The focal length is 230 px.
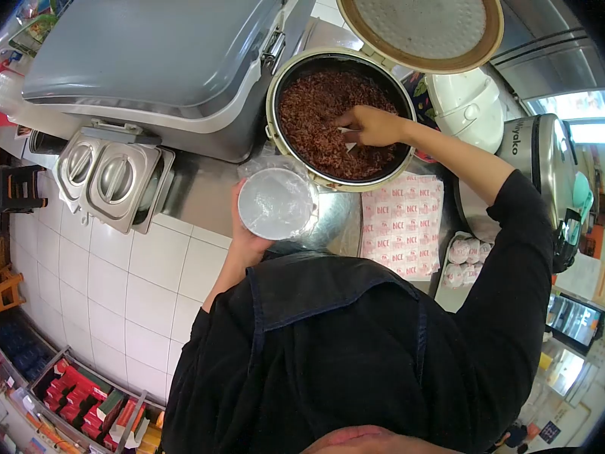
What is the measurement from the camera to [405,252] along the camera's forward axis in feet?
1.912

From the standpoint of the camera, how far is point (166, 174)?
0.381 meters

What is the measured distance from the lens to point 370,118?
303 mm

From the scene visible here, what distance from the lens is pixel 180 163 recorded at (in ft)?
1.580

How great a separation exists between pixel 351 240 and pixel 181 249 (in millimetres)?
1143

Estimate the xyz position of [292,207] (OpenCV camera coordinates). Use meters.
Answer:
(-0.014, -0.028, 0.338)

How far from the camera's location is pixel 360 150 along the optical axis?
401 millimetres

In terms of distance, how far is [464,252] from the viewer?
56.9 cm

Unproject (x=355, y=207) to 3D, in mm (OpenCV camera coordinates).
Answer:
(131, -48, 559)

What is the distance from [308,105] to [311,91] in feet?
0.093

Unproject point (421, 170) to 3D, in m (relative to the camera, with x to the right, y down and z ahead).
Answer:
(0.344, -0.165, 0.593)

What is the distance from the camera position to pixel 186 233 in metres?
1.278

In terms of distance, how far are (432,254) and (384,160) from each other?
37.0 cm

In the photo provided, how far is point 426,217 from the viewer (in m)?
0.581

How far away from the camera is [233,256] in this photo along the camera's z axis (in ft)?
1.160
